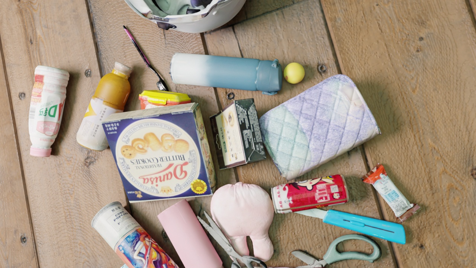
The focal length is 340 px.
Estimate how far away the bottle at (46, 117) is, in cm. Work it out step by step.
Opposite edges: (52, 67), (40, 156)
Physical size ≈ 20.1 cm
Apparent size = sqrt((52 - 40)^2 + (156 - 67)^2) = 90 px
Distance = focal length * physical size / apparent size = 340 * 20.1 / 90 = 75.9 cm
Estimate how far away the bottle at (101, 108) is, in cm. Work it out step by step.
Opposite edges: (124, 64), (88, 148)
Physical size ≈ 19.4 cm
Apparent size = sqrt((124 - 88)^2 + (148 - 64)^2) = 91 px
Distance = focal length * physical size / apparent size = 340 * 19.4 / 91 = 72.5 cm
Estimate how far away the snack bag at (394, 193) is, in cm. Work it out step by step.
Opposite edges: (370, 170), (411, 216)
Physical size ≈ 11.0 cm
Apparent size = sqrt((411 - 370)^2 + (216 - 170)^2) = 62 px
Distance = focal length * physical size / apparent size = 340 * 11.0 / 62 = 60.3 cm
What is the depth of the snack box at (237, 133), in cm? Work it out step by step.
Opposite edges: (234, 100), (247, 163)
Physical size ≈ 12.3 cm
Apparent size = sqrt((247 - 234)^2 + (163 - 100)^2) = 64 px
Distance = focal length * physical size / apparent size = 340 * 12.3 / 64 = 65.3 cm
